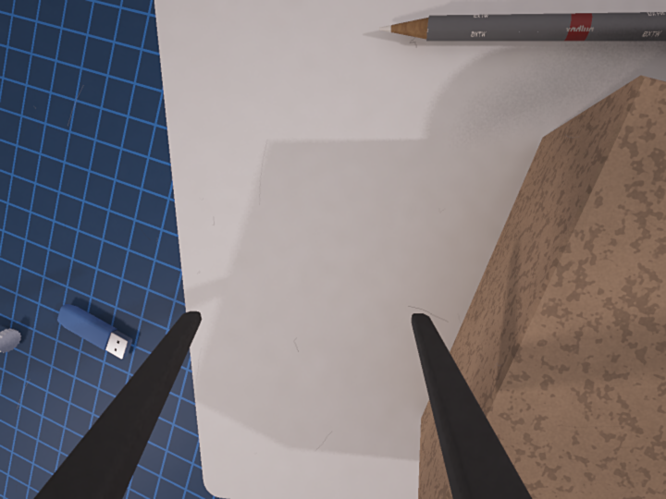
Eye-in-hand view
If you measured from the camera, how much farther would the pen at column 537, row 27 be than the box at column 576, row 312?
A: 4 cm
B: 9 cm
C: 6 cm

C

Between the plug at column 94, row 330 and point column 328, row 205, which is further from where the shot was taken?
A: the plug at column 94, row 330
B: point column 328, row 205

A

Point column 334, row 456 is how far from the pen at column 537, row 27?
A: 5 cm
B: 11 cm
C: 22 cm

C

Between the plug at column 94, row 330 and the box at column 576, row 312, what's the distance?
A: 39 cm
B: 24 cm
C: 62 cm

B

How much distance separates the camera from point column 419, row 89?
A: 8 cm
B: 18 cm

B

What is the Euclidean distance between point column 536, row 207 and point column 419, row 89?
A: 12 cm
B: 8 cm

B

